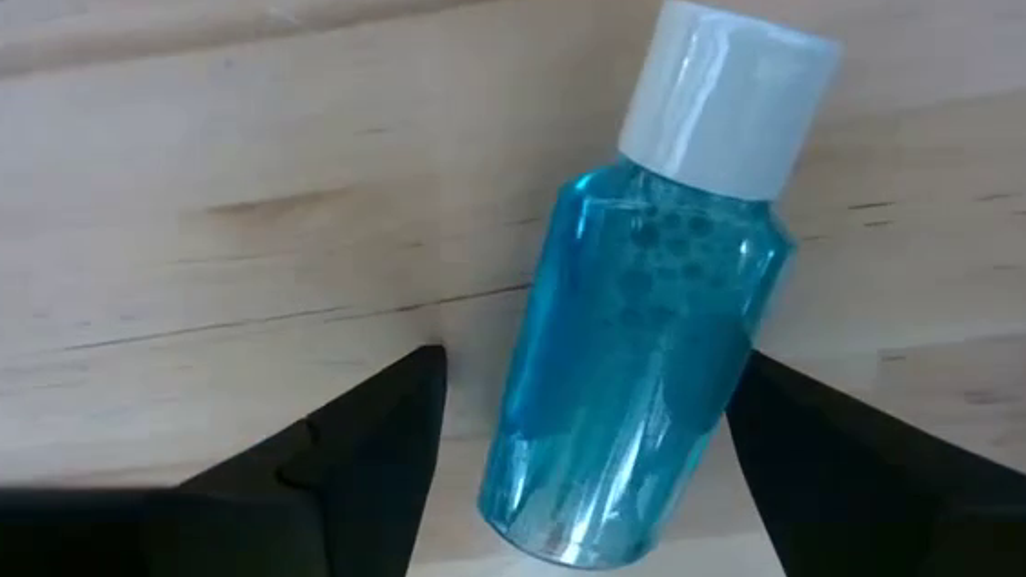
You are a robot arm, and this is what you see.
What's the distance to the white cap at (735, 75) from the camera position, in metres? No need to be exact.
Approximately 0.07 m.
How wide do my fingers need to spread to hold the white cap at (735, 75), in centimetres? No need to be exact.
That'd be about 2 cm.
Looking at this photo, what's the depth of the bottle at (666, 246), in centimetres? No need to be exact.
I'd estimate 8 cm.
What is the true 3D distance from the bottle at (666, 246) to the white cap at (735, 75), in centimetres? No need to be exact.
Somewhere around 2 cm.
